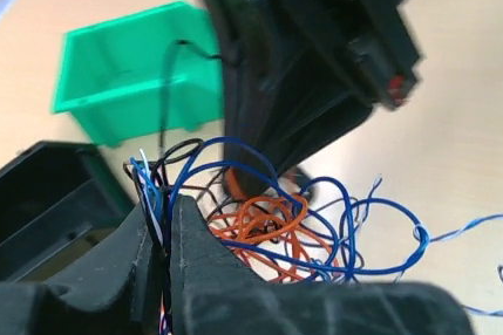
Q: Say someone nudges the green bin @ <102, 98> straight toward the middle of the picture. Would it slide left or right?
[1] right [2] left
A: 1
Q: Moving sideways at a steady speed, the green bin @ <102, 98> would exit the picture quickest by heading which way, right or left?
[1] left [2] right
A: 1
